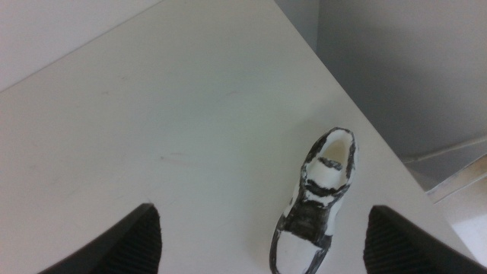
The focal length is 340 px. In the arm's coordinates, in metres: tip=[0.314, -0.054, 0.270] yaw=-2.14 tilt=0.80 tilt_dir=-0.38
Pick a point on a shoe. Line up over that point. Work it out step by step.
Shoe: at (318, 199)
Going straight down, the gripper lands: below the picture
Offset right in the picture ≈ 0.025 m
Offset up in the picture ≈ 0.063 m
Picture right, in the arm's axes = (cos(yaw), sin(yaw)) = (cos(-2.14), sin(-2.14)) = (-0.539, -0.842)
Picture up, in the arm's axes = (-sin(yaw), cos(yaw)) = (0.842, -0.539)
Move = offset right * picture right + offset up * picture up = 0.025 * (-0.539, -0.842) + 0.063 * (0.842, -0.539) = (0.040, -0.055) m
Goal = tip + move = (0.314, -0.054) + (0.040, -0.055) = (0.354, -0.109) m
Length of the move = sqrt(0.040^2 + (-0.055)^2) = 0.068 m
Lined up already (within 0.02 m)? 0.068 >= 0.02, so no
